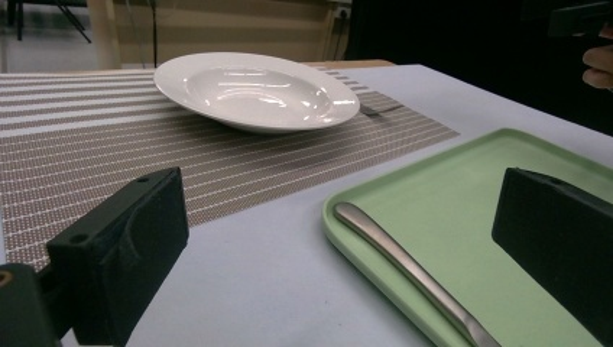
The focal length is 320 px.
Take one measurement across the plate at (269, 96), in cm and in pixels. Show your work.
Actual size ≈ 20.2 cm
Opposite edges: (155, 79), (357, 107)
Apparent size = √((357 − 155)² + (107 − 79)²) = 204 px
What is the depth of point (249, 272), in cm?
17.9
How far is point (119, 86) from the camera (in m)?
0.350
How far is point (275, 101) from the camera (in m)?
0.376
